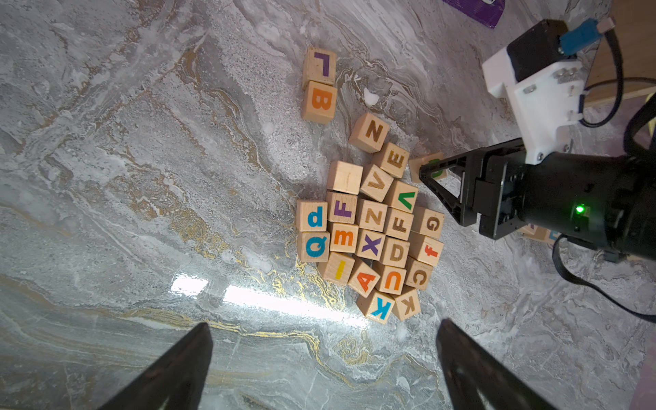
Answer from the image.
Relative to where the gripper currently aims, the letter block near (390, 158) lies 7.2 centimeters right and 1.3 centimeters up.
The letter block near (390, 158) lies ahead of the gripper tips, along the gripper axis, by 18.6 centimeters.
